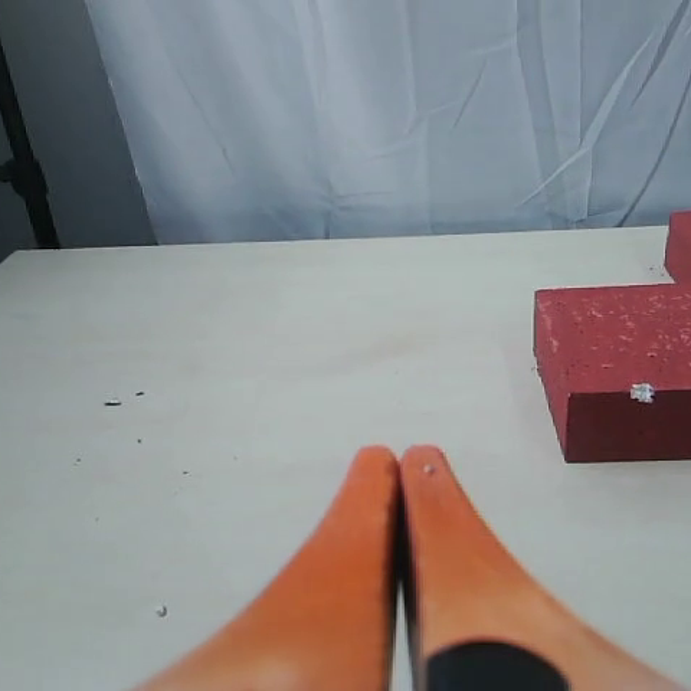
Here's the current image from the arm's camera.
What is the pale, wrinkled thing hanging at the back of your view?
A fabric curtain or sheet
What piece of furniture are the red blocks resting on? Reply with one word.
Table
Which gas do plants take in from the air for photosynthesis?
Carbon dioxide
How far would the fingers have to move in a straight line to touch the spot at (681,360)?
0.325 metres
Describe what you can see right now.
Orange gripper fingers reach over a pale, marked tabletop with dark red blocks on the right and a wrinkled pale sheet hanging behind it.
How far is the spot at (642,393) from the end effector fingertips?
0.296 metres
